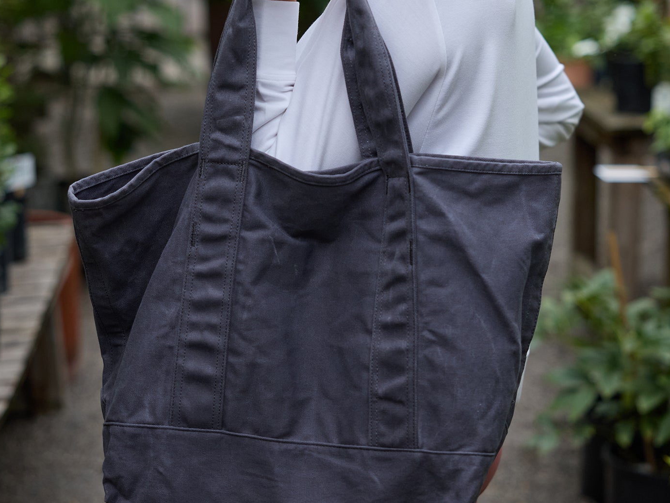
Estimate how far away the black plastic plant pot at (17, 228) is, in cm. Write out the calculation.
Edge pixels: (16, 193), (18, 261)
Actual span: about 19.0 cm
Apparent span = sqrt((18 - 16)^2 + (261 - 193)^2) = 68 px
Focal length: about 1110 px
Distance = focal length * actual span / apparent span = 1110 * 19.0 / 68 = 310.1 cm
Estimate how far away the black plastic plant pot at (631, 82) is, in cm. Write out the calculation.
Edge pixels: (622, 49), (638, 114)
Actual span: about 23.6 cm
Apparent span = sqrt((638 - 622)^2 + (114 - 49)^2) = 67 px
Distance = focal length * actual span / apparent span = 1110 * 23.6 / 67 = 391.0 cm
